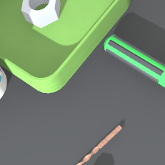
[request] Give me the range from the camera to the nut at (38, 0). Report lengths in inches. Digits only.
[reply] 16.2
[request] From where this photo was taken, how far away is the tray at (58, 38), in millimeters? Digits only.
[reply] 395
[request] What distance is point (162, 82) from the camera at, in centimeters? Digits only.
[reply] 34.8
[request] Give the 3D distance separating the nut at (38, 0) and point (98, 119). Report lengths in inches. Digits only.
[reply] 5.3
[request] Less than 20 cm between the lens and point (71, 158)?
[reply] No.
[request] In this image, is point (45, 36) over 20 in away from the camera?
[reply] No.
